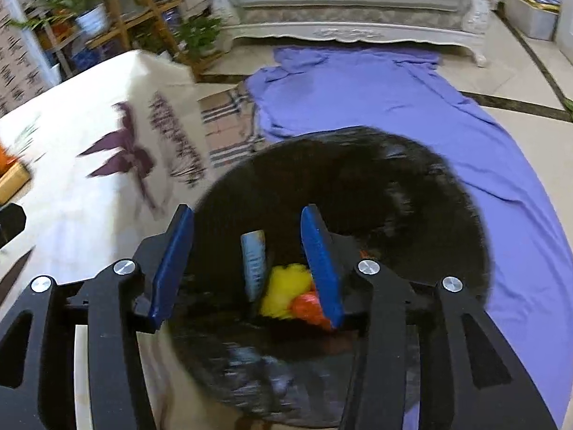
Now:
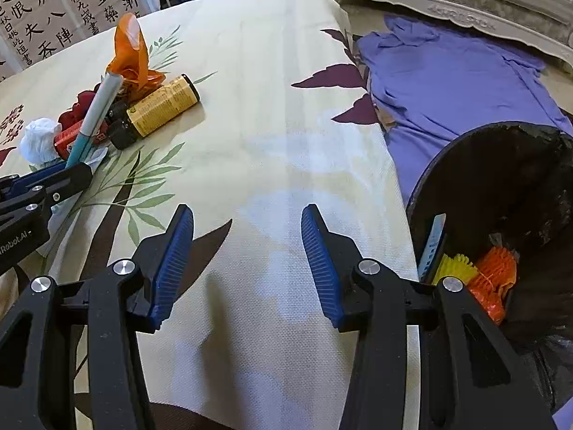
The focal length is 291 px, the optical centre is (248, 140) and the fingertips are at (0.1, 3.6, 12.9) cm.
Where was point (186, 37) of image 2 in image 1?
[40, 124]
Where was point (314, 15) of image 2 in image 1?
[115, 91]
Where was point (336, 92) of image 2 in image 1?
[101, 154]
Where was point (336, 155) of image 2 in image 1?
[83, 198]
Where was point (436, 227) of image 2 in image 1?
[250, 243]
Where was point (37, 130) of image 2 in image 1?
out of view
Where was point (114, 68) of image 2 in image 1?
out of view
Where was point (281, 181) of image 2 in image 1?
[54, 220]
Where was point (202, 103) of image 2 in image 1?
[33, 177]
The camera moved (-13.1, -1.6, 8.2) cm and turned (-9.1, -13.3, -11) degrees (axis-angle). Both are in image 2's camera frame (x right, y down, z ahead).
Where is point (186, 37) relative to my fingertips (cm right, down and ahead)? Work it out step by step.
In image 1: (40, 124)
Lens distortion: too large to triangulate
Depth ~ 30.7 cm
Right of the camera ~ -6.9 cm
Down from the camera ~ -11.6 cm
From the fingertips = (right, down, depth) - fingertips = (-6.9, -11.6, 30.7) - (0.1, 3.6, 12.9) = (-7.0, -15.2, 17.8) cm
Between the fingers? no
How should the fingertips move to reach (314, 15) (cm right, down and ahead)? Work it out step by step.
In image 1: (115, 91)
Lens distortion: too large to triangulate
Depth ~ 26.5 cm
Right of the camera ~ 6.6 cm
Down from the camera ~ -12.4 cm
From the fingertips = (right, down, depth) - fingertips = (6.6, -12.4, 26.5) - (0.1, 3.6, 12.9) = (6.5, -16.0, 13.6) cm
Between the fingers? no
